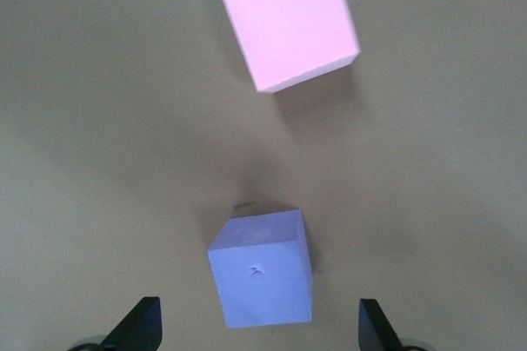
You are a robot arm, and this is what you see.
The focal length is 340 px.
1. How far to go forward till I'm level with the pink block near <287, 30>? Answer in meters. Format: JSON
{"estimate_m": 0.027}
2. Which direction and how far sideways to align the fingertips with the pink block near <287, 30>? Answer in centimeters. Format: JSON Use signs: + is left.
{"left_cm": -1.4}
